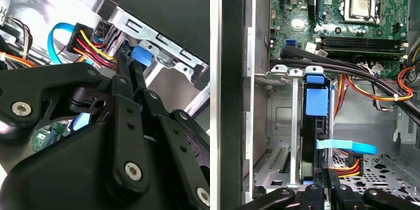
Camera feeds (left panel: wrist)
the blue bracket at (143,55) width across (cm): 1.1
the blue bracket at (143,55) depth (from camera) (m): 0.162
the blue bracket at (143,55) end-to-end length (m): 0.016
